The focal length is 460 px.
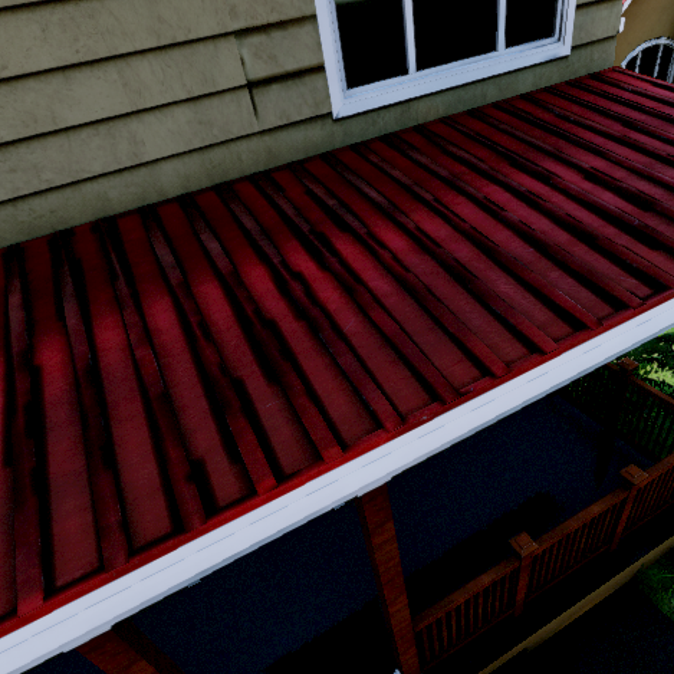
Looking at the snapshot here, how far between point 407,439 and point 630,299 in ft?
3.77

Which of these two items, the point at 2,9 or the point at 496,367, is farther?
the point at 2,9

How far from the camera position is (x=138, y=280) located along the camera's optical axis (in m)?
2.30

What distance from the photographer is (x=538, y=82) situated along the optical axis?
3.55m

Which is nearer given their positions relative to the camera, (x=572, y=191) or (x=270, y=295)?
(x=270, y=295)

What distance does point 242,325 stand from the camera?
203 cm

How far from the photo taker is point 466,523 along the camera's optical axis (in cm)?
449

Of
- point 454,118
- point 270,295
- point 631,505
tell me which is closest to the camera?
point 270,295

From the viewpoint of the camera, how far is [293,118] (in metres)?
2.93

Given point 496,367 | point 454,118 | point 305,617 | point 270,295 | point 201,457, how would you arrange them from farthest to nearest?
point 305,617 → point 454,118 → point 270,295 → point 496,367 → point 201,457

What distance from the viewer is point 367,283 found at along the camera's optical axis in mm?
2153

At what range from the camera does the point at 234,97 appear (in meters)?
2.75

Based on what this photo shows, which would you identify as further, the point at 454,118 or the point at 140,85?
the point at 454,118

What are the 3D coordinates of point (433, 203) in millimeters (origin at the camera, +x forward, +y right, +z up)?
(2554, 533, 727)

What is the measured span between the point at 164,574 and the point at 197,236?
171cm

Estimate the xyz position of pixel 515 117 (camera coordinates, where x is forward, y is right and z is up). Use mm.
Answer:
(3273, 1256, 1533)

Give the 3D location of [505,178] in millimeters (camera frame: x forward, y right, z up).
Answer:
(2674, 974, 904)

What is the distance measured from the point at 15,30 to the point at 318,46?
4.97 ft

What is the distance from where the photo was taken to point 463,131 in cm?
315

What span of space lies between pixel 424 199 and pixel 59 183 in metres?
1.98

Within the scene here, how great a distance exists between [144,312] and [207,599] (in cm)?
347

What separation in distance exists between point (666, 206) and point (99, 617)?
3.02 m

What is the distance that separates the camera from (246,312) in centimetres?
205
